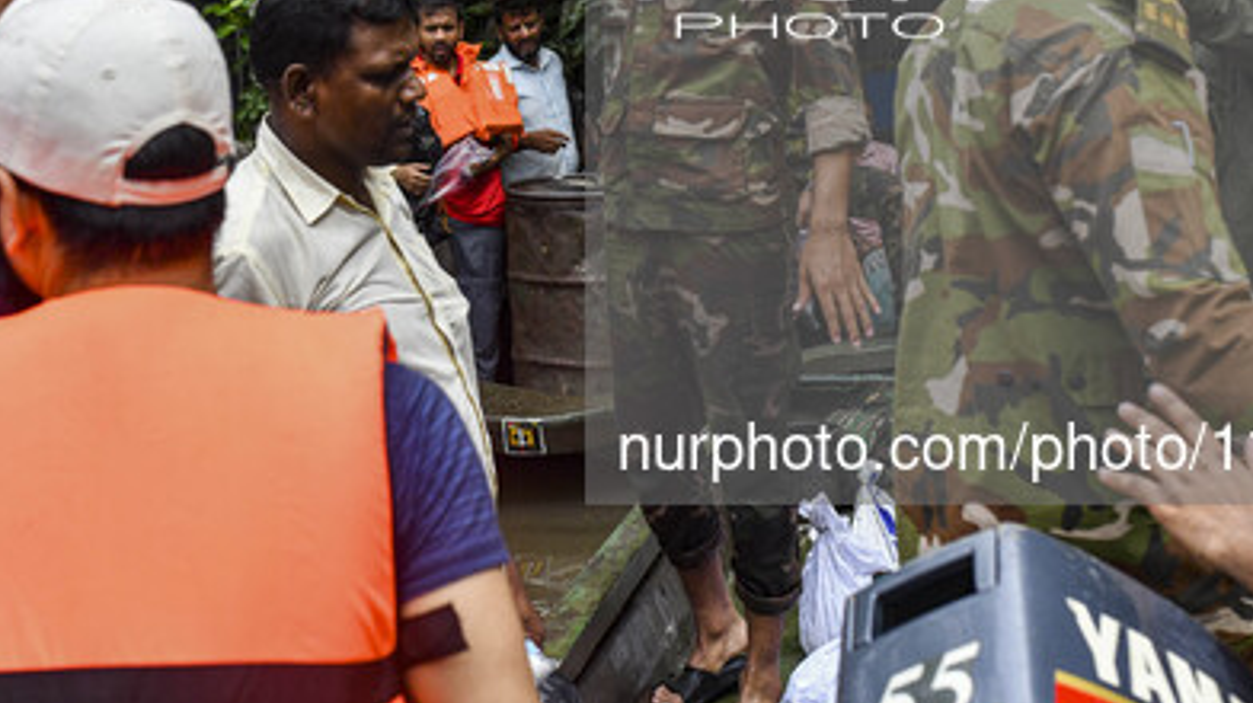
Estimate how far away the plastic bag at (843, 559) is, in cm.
369.5
